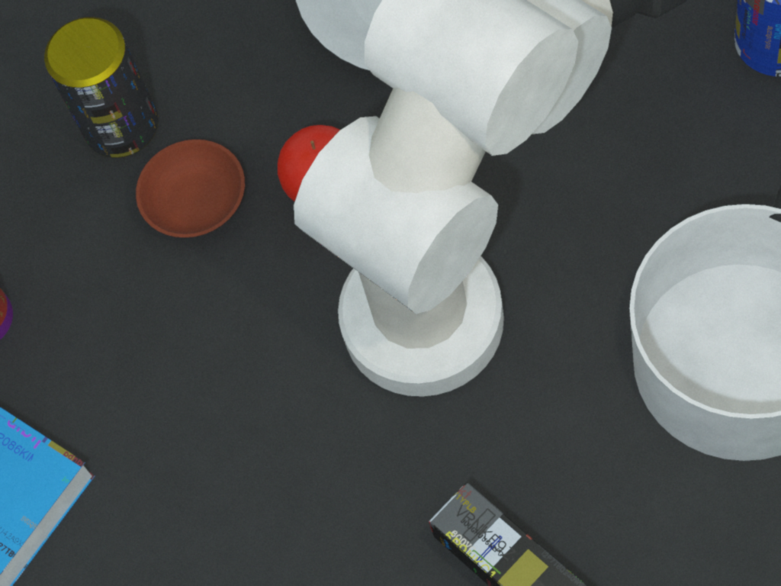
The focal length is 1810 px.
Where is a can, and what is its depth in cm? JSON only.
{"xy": [101, 86], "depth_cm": 144.2}
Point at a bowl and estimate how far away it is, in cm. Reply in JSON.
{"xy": [190, 188], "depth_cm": 151.7}
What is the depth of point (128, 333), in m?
1.472
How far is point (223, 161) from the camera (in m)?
1.513
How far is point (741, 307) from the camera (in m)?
1.412
